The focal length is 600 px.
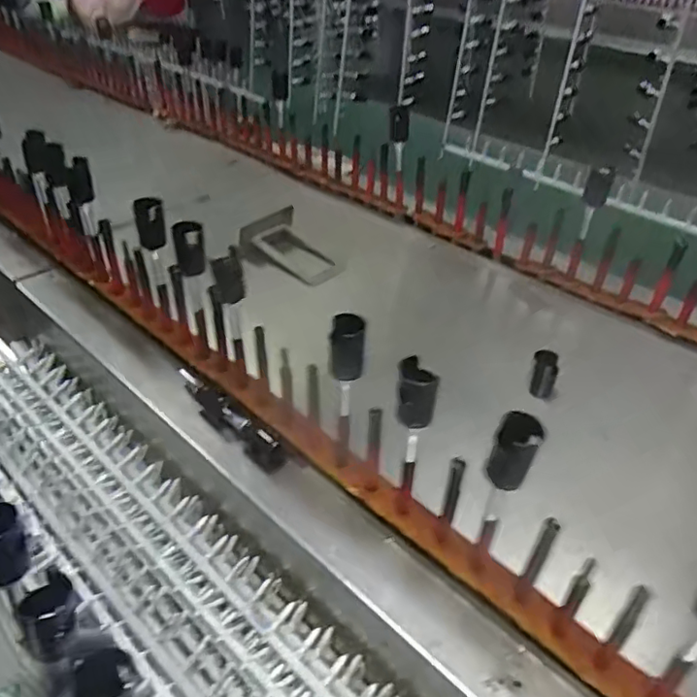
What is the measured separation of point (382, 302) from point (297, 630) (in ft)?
2.193

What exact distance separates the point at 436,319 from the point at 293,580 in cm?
61.3

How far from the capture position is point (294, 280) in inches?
46.68

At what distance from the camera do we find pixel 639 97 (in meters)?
2.232

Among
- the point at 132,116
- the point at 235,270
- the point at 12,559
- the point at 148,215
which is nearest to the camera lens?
the point at 12,559

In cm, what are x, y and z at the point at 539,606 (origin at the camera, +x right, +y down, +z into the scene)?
(19.7, 26.6, 62.1)

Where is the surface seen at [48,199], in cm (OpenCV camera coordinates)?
(-54.1, -26.9, 108.5)

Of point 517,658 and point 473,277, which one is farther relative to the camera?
point 473,277

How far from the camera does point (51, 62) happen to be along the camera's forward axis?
1833mm

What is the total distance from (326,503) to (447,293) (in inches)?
22.85

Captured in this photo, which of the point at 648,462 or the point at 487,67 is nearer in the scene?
the point at 648,462

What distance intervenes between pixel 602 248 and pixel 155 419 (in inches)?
32.94

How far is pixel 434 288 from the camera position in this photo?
4.145 ft

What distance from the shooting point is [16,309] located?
112.1 centimetres

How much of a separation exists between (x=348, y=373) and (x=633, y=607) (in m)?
0.349

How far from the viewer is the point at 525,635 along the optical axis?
2.072 feet

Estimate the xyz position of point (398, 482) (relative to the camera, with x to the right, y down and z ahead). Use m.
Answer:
(0.060, 0.162, 0.728)

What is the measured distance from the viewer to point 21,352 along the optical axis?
1.131 meters

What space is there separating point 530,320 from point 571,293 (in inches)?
3.75

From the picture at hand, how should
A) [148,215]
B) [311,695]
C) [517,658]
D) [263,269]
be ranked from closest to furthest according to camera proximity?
[517,658], [311,695], [148,215], [263,269]

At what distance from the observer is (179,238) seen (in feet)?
2.763

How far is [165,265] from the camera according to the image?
0.889 m

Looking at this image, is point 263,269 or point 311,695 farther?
point 263,269
